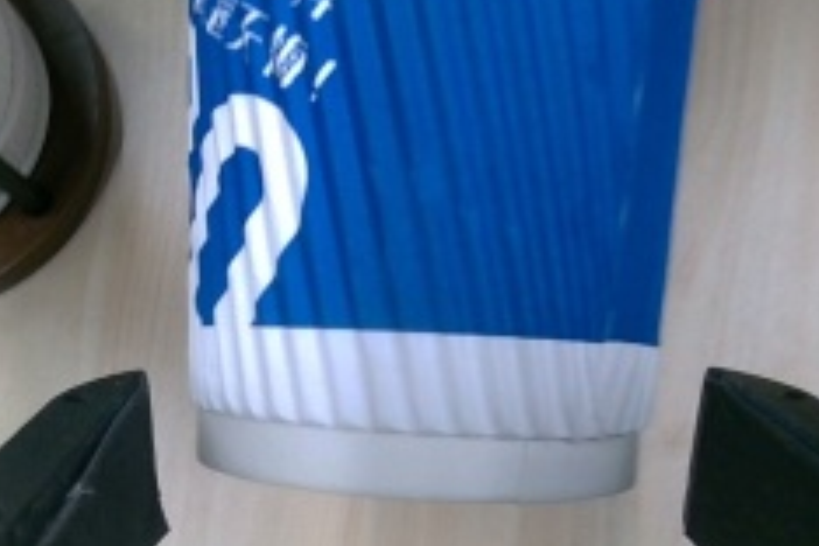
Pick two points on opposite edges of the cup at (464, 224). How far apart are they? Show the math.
True size ≈ 5.2 cm
Opposite edges: (194, 224), (670, 224)
Size in the image = 670 - 194 = 476 px
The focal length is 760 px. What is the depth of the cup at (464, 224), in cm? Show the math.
Depth = focal length × true size / size in the image = 760 × 5.2 / 476 = 8.3 cm
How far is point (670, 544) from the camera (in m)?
0.20
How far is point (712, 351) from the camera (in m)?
0.20
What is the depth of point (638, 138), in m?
0.08
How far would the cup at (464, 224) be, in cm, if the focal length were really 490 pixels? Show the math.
Depth = focal length × true size / size in the image = 490 × 5.2 / 476 = 5.4 cm
